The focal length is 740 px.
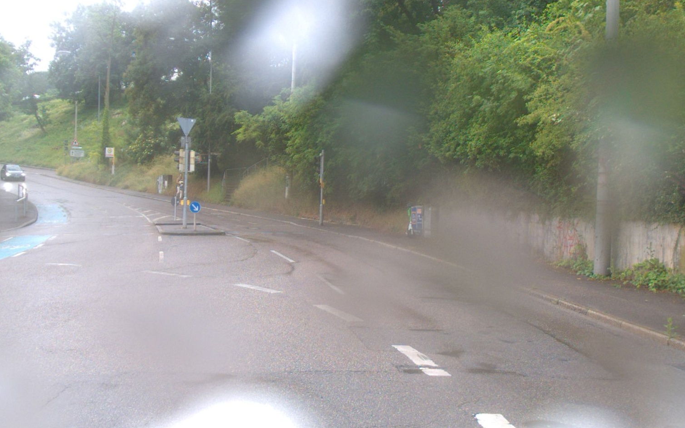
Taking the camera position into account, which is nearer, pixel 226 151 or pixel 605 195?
pixel 605 195

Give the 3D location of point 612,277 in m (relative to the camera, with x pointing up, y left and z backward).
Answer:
(-1.23, -5.44, -15.05)

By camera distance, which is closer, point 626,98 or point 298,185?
point 626,98

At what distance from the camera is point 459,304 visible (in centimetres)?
1195

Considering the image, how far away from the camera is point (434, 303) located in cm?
1183

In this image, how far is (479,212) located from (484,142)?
180 inches

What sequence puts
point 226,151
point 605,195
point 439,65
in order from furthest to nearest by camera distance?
point 226,151, point 439,65, point 605,195

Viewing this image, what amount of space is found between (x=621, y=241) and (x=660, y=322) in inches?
229

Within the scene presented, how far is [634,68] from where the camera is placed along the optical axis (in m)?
12.5

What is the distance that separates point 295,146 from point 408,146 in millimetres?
11373

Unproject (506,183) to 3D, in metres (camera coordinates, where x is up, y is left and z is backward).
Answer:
(0.82, -4.66, -21.17)

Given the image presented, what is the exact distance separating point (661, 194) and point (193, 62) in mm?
43698

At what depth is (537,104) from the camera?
17.6 metres

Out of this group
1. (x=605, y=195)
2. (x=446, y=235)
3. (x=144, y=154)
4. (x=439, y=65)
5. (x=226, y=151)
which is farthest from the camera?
(x=144, y=154)

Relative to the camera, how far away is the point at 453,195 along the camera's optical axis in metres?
25.3

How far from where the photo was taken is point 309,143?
3490 cm

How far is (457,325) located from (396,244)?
45.5 ft

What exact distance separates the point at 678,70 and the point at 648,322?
4.58m

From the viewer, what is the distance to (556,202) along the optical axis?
60.4 feet

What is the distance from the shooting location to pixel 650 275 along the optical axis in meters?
13.9

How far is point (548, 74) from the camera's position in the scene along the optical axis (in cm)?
1951

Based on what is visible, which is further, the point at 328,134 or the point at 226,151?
the point at 226,151

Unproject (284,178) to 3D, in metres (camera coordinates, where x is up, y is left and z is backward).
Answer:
(1.92, 3.30, -41.88)
